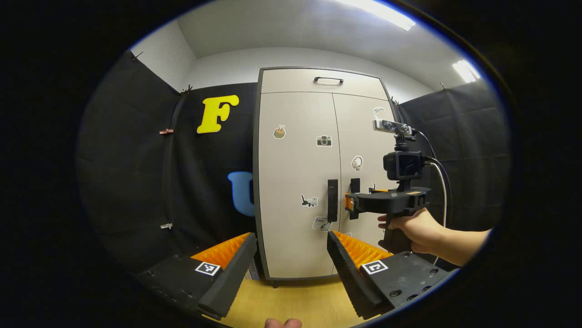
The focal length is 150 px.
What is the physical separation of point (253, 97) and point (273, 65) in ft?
1.462

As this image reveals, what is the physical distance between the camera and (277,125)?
0.450m

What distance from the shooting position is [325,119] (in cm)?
45.4

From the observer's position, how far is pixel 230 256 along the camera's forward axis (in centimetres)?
9.2

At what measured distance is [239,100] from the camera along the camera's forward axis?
34.80 inches

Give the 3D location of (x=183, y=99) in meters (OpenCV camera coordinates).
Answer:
(-0.833, -0.593, 0.796)

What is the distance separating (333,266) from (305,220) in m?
0.283

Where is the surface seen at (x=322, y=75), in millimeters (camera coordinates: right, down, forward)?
(129, -418, 473)

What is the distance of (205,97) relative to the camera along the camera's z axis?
33.24 inches

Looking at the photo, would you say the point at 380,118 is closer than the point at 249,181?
Yes

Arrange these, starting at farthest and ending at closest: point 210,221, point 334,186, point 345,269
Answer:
point 210,221, point 334,186, point 345,269

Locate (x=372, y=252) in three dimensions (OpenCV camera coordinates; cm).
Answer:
(6.7, 8.0, 8.5)

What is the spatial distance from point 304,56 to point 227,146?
45.88 inches

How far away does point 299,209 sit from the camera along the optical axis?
435 mm

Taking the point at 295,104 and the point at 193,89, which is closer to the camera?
the point at 295,104

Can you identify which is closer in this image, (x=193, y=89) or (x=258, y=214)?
(x=258, y=214)

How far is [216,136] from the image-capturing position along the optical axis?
2.770 feet

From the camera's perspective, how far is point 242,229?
84.8 cm

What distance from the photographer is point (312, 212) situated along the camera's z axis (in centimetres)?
43.5

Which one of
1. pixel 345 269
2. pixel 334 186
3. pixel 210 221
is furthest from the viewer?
pixel 210 221

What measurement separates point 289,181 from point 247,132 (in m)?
0.591

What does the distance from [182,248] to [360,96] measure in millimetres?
1496

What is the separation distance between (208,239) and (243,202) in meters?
0.459
